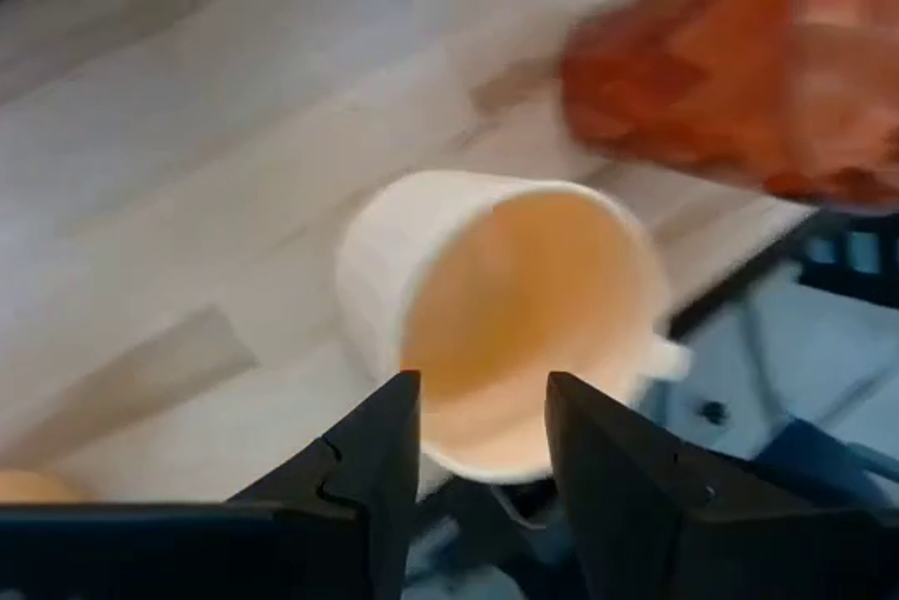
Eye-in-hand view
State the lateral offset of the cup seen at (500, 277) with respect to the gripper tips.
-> 0.014 m right.
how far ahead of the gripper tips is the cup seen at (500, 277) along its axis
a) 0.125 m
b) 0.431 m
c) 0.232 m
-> a
